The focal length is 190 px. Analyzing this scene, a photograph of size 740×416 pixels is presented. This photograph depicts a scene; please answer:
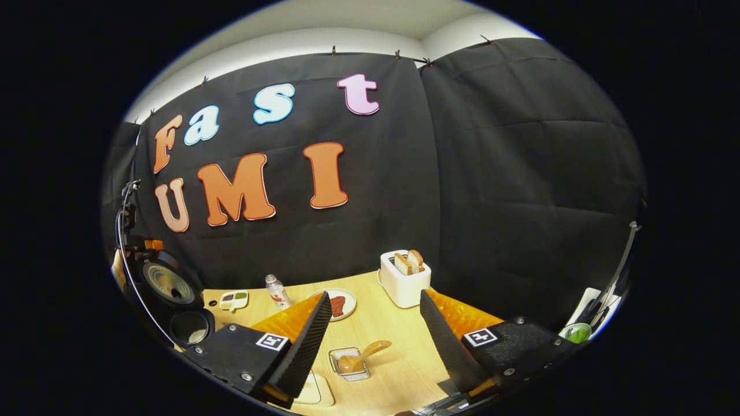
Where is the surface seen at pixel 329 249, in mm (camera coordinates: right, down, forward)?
(-192, 193, 792)

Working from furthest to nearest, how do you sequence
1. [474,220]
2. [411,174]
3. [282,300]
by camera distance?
[411,174] > [474,220] > [282,300]

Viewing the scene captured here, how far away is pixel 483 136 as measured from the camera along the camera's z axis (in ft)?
1.99

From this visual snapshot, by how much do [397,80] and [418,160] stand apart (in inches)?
20.18

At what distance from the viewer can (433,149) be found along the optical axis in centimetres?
83.9

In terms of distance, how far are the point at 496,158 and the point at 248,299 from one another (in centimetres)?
123.8

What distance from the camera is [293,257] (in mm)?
753

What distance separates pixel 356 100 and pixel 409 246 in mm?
840

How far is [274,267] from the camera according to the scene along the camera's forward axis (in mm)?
739

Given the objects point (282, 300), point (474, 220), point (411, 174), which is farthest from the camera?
point (411, 174)

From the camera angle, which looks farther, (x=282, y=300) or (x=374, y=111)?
(x=374, y=111)

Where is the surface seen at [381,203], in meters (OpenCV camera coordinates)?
(0.040, -0.038, 0.819)

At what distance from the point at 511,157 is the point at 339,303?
89.2 cm

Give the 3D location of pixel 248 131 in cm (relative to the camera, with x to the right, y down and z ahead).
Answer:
(-53.5, -38.9, 58.9)

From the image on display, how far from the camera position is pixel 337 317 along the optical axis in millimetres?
506

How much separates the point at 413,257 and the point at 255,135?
2.703 feet

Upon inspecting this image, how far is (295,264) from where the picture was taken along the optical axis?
0.76 metres

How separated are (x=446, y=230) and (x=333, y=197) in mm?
579

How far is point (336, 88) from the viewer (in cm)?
65.5

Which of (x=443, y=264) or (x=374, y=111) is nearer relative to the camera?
(x=374, y=111)

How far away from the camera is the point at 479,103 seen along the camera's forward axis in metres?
0.56

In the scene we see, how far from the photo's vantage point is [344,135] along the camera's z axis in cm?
71.6
